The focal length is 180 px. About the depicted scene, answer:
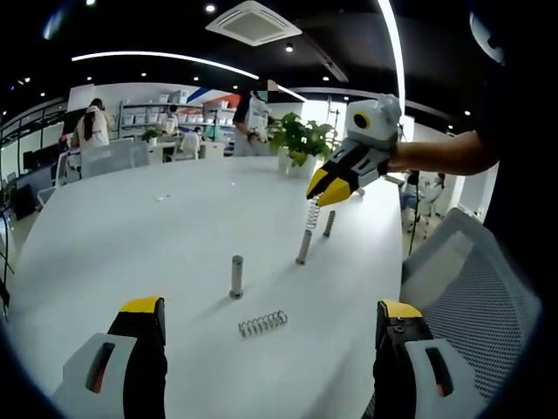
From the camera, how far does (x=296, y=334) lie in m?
0.168

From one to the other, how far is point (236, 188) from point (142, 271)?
45.1cm

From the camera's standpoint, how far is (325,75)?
3793mm

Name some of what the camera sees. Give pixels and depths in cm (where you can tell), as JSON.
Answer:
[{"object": "mesh chair", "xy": [479, 289]}, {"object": "loose spring", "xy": [262, 324], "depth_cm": 17.6}, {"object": "bare pin", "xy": [236, 276], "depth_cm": 19.3}]

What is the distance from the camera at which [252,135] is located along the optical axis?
5.029ft

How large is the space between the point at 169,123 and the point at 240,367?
4.604 metres

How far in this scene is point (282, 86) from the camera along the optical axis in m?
4.767

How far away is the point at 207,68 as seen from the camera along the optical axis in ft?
11.892

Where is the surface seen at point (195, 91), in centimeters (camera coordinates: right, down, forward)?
(-226.1, -356.1, 395.5)

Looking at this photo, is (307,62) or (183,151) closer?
(183,151)

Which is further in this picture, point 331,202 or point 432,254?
point 432,254

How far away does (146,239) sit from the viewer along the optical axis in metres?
0.272

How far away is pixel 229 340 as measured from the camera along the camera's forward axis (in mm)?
152

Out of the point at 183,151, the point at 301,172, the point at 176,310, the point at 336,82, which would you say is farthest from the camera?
the point at 336,82

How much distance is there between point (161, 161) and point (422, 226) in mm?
4704

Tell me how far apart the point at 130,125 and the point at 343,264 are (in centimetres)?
544.0

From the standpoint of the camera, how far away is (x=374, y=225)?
0.480 meters

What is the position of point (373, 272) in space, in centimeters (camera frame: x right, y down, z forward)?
(17.1, 9.7, 28.0)
